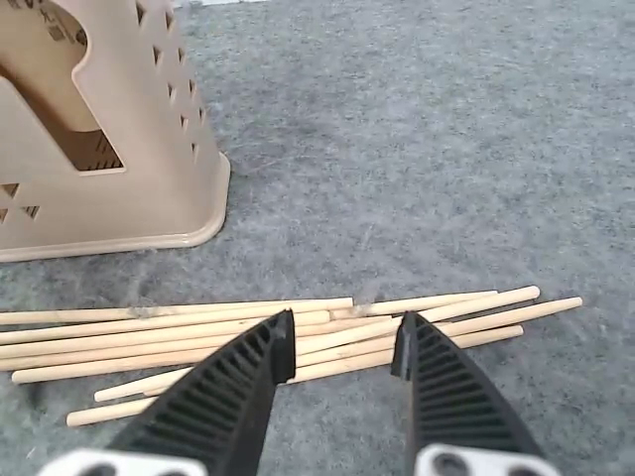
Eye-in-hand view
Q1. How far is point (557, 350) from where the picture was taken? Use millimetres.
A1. 177 millimetres

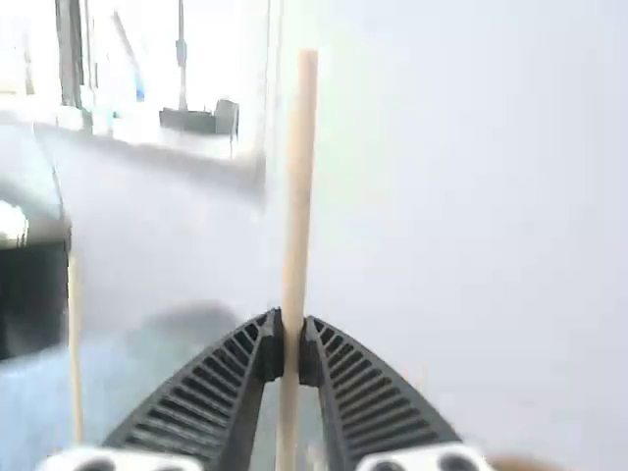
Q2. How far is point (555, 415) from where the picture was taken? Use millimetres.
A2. 426 millimetres

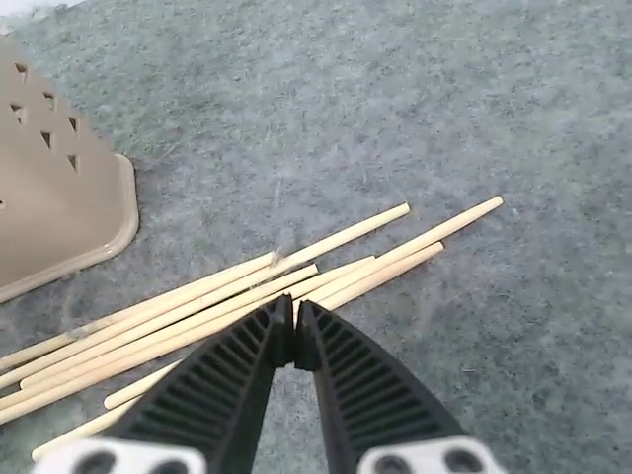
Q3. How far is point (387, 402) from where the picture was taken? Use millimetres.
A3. 90 millimetres

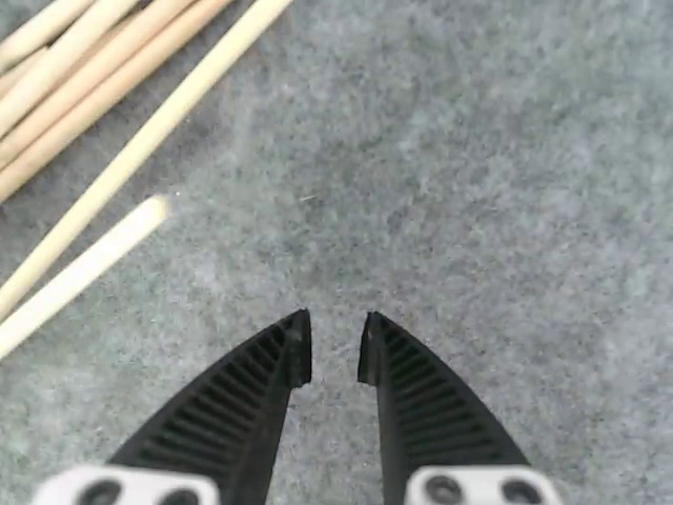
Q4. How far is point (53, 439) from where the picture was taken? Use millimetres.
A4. 152 millimetres

